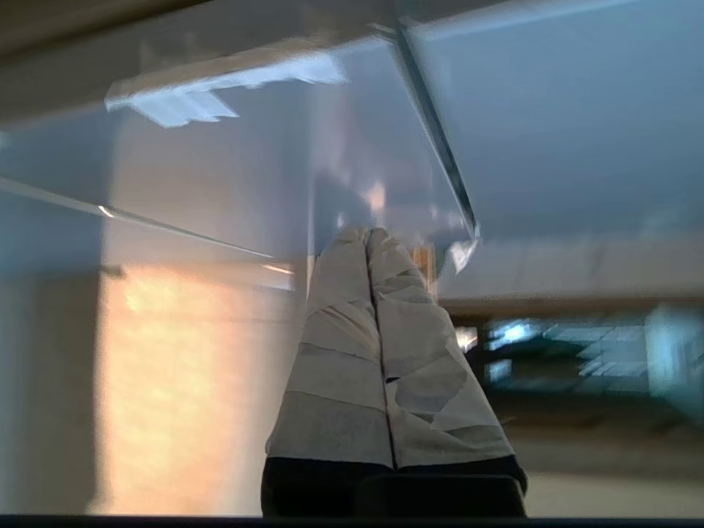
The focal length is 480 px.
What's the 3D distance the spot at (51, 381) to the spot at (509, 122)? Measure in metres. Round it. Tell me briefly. About 1.4m, straight-line.
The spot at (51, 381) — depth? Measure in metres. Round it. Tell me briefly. Approximately 1.3m.
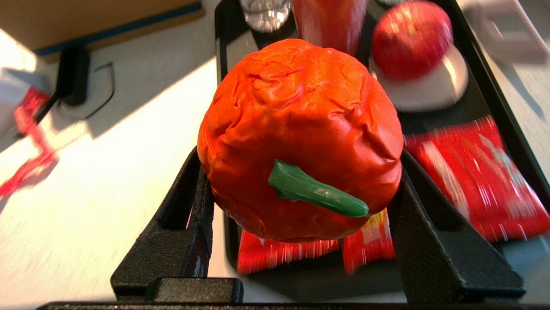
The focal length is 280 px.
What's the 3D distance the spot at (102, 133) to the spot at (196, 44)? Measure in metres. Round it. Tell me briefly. About 0.2m, straight-line.
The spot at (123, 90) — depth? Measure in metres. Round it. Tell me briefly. Approximately 0.4m.
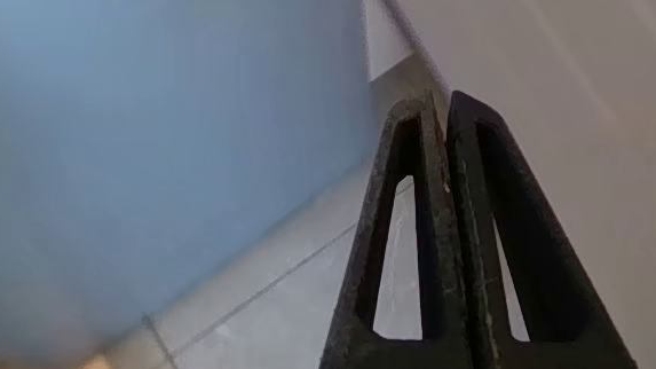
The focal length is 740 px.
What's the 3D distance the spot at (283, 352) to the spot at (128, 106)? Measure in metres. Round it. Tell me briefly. About 0.6m, straight-line.
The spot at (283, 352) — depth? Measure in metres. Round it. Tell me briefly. Approximately 1.2m.
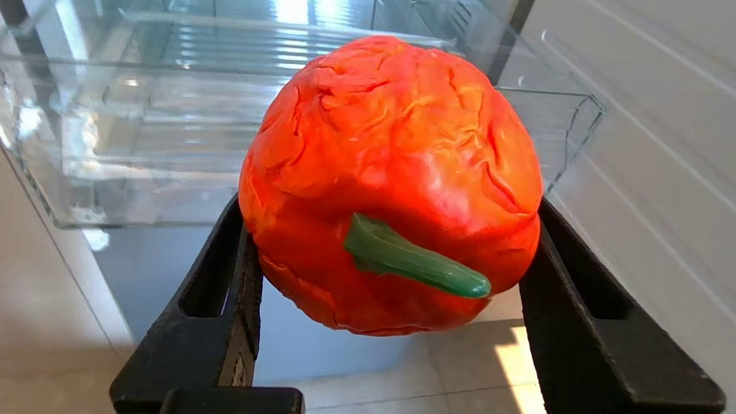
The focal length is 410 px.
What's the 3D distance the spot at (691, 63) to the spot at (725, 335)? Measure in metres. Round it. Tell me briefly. About 0.2m, straight-line.
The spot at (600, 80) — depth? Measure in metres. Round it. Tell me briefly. Approximately 0.4m.
